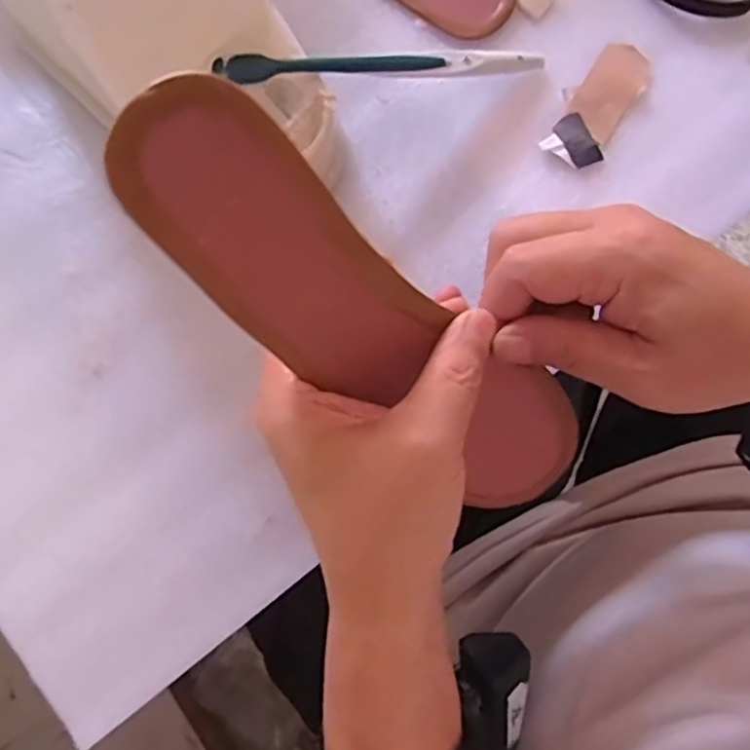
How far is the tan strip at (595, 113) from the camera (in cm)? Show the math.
Opposite edges: (636, 47), (564, 161)
Real span across the view ≈ 7.6 cm
Span in pixels = √((636 − 564)² + (161 − 47)²) = 135 px
Focal length ≈ 670 px
Depth = focal length × real span ÷ span in pixels = 670 × 7.6 ÷ 135 = 37.7 cm
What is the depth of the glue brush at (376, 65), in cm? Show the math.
Opposite edges: (210, 70), (544, 63)
Real span across the view ≈ 17.4 cm
Span in pixels = √((544 − 210)² + (70 − 63)²) = 334 px
Depth = focal length × real span ÷ span in pixels = 670 × 17.4 ÷ 334 = 34.9 cm
